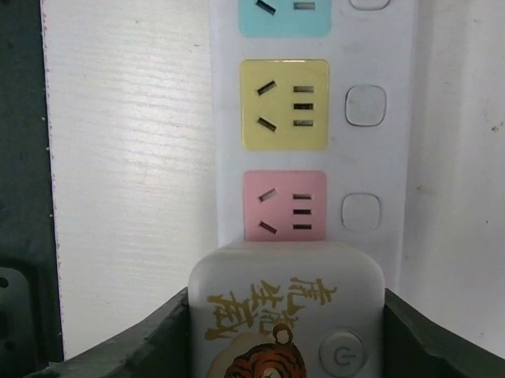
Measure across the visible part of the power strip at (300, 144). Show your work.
Real size ≈ 7.9 cm
Edges: (216, 144), (408, 144)
Size in pixels = 408 - 216 = 192 px
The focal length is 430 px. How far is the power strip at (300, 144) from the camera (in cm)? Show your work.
Depth = focal length × real size / size in pixels = 430 × 7.9 / 192 = 17.7 cm
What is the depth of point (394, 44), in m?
0.165
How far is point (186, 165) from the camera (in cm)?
21.3
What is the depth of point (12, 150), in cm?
21.7
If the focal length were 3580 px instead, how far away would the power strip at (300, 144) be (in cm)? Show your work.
Depth = focal length × real size / size in pixels = 3580 × 7.9 / 192 = 147.3 cm
